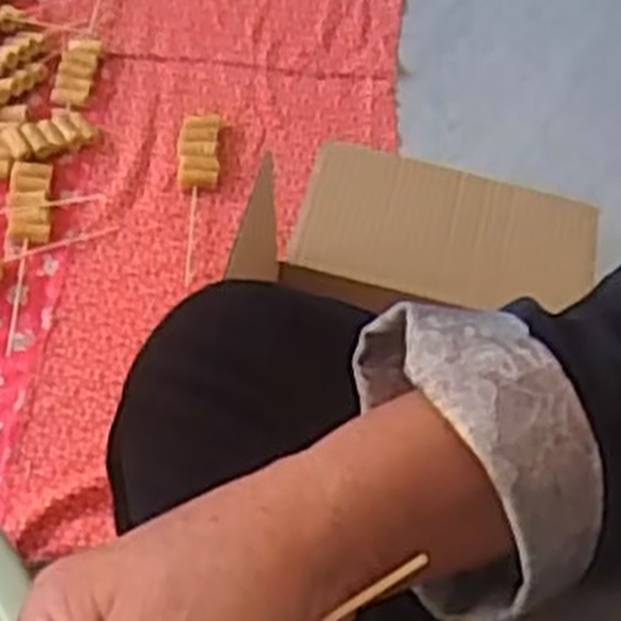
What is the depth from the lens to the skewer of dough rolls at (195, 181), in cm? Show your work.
Edge pixels: (204, 115), (187, 290)
Physical size parallel to the image plane: about 17.8 cm
Size in the image = sqrt((204 - 187)^2 + (290 - 115)^2) = 176 px
Focal length: about 1080 px
Distance from the camera = focal length * physical size / size in the image = 1080 * 17.8 / 176 = 109.2 cm
